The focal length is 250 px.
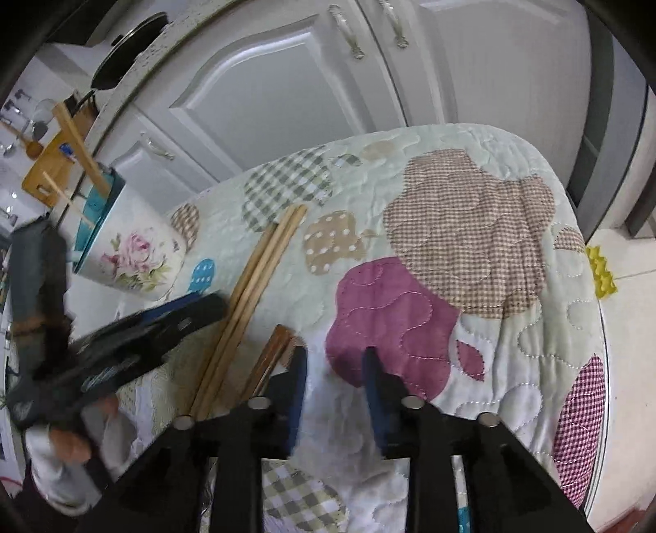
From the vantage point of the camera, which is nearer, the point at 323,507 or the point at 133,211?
the point at 323,507

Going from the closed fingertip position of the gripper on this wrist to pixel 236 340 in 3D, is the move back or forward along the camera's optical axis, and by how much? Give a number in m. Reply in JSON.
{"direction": "forward", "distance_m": 0.044}

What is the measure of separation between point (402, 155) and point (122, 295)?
46.8 cm

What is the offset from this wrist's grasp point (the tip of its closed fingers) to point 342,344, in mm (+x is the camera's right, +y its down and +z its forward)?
(6, -6, 12)

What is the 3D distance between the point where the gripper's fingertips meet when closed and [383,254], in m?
0.070

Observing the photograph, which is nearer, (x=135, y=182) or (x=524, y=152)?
(x=524, y=152)

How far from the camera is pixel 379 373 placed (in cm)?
9.9

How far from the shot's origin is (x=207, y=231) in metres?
0.253

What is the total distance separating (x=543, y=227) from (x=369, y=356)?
0.129 m

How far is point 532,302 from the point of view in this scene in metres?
0.101

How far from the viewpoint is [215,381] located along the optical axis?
16.8cm

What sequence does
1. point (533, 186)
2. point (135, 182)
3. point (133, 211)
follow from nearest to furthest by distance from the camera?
1. point (533, 186)
2. point (133, 211)
3. point (135, 182)

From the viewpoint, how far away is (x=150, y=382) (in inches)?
8.22

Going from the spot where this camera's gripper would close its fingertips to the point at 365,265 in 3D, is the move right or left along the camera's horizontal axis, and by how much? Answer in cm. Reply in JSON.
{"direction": "right", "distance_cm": 2.0}

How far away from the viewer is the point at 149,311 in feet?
0.554

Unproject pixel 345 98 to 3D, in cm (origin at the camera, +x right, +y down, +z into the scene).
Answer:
(2.6, -33.3, 34.3)

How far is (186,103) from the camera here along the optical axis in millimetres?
319

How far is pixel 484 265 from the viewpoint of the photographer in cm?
12.1

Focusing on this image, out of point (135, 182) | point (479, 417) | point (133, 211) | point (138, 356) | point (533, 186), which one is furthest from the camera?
point (135, 182)

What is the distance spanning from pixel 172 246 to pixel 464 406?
0.299 metres

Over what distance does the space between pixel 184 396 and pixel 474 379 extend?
216mm

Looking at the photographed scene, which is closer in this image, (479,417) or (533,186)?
(479,417)

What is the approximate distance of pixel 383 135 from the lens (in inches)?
7.56

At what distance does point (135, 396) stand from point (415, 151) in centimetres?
38.6

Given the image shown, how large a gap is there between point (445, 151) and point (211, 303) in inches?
8.04

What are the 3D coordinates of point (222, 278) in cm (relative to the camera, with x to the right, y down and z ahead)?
(-9.6, -1.1, 20.9)

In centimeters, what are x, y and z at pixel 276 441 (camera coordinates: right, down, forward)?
(-1.6, 4.6, 6.6)
